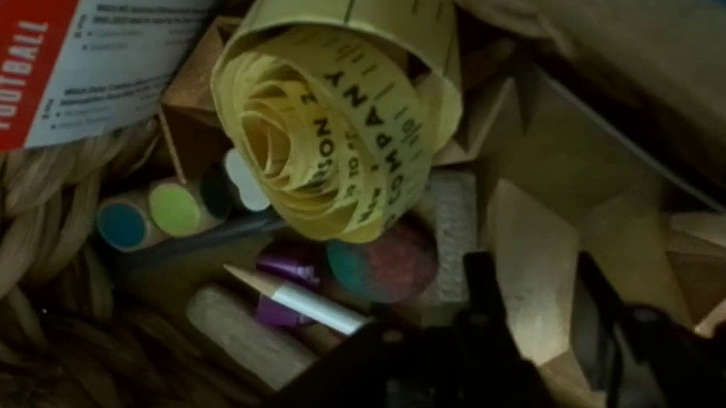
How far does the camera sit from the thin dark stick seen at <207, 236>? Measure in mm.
I'd say 216 mm.
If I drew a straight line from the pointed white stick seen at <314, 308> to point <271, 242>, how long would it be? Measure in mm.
It comes to 29 mm.
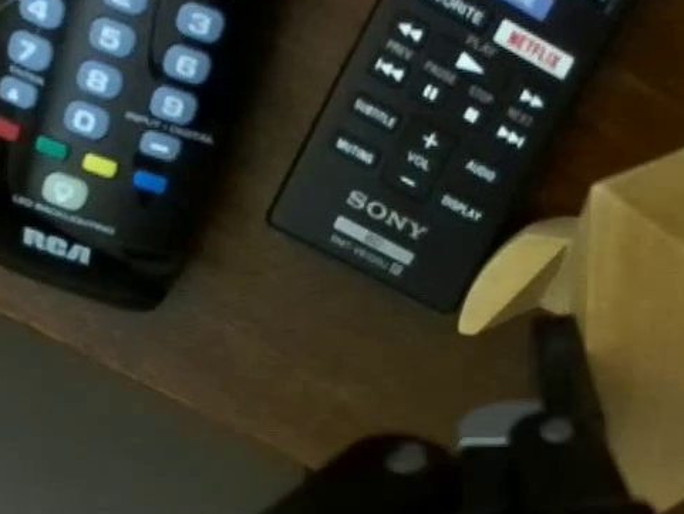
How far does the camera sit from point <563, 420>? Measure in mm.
I'd say 127 mm.
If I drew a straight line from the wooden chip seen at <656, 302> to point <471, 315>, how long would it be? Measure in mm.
It comes to 68 mm.
